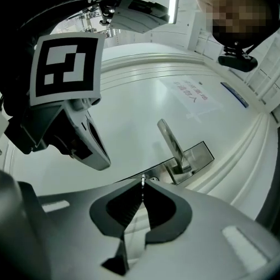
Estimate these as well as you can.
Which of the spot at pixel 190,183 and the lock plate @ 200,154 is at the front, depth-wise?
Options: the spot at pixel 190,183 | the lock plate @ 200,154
the spot at pixel 190,183
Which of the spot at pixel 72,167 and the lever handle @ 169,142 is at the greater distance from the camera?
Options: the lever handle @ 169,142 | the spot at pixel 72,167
the spot at pixel 72,167
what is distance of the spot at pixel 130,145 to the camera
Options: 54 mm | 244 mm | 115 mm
244 mm
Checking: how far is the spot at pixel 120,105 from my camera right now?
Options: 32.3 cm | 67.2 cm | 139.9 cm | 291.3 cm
32.3 cm
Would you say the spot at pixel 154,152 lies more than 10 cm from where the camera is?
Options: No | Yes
Yes
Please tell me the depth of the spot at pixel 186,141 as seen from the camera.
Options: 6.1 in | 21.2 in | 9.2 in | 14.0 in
9.2 in
